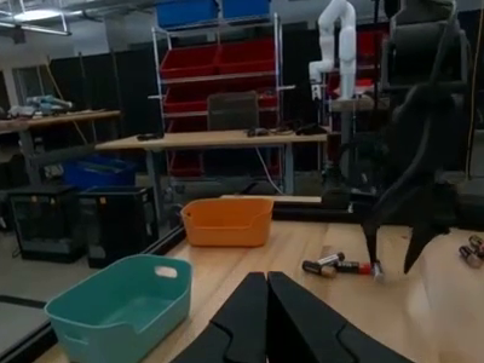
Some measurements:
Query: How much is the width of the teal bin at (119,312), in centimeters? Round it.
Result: approximately 15 cm
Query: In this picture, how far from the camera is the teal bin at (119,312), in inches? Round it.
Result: approximately 19 in
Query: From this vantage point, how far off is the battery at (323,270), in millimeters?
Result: approximately 541 mm
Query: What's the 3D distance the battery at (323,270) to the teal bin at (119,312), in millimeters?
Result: approximately 275 mm
